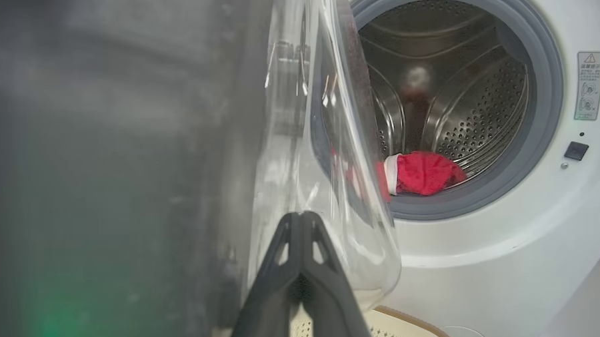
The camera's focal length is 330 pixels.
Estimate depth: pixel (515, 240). Estimated at 46.9 centimetres.
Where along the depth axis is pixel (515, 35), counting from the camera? About 37.6 centimetres.
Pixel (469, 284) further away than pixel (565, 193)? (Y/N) Y
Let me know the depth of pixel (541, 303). 48.8 centimetres, roughly.
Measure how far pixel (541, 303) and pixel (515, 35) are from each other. Just about 39.9 centimetres.
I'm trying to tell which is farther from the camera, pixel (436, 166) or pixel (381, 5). The farther one is pixel (436, 166).
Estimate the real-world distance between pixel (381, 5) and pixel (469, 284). Roughly 43.6 centimetres.
